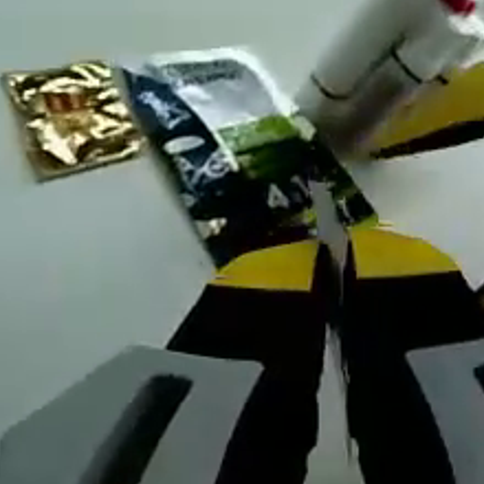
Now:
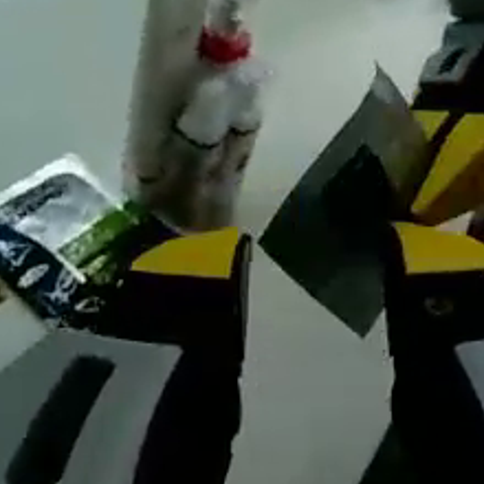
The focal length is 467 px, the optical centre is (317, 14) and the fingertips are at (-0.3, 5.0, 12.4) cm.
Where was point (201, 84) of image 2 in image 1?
[434, 23]
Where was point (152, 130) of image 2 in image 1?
[364, 51]
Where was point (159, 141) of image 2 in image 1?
[368, 62]
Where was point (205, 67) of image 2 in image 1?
[441, 10]
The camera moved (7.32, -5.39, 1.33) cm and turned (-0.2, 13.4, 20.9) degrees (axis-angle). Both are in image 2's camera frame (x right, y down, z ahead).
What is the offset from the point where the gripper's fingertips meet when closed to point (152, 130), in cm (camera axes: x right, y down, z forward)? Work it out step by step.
In image 1: (364, 51)
Lens distortion: too large to triangulate
Depth: about 27.2 cm
Right of the camera: about -10.3 cm
Down from the camera: about 7.3 cm
From the fingertips = (right, down, depth) - fingertips = (-10.3, 7.3, 27.2) - (-0.3, 5.0, 12.4) = (-10.0, 2.3, 14.8) cm
Is that point where the fingertips would close? no
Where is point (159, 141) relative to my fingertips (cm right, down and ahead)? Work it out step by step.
In image 1: (368, 62)
Lens distortion: too large to triangulate
Depth: about 27.5 cm
Right of the camera: about -10.0 cm
Down from the camera: about 8.1 cm
From the fingertips = (right, down, depth) - fingertips = (-10.0, 8.1, 27.5) - (-0.3, 5.0, 12.4) = (-9.7, 3.1, 15.1) cm
Is that point where the fingertips would close? no
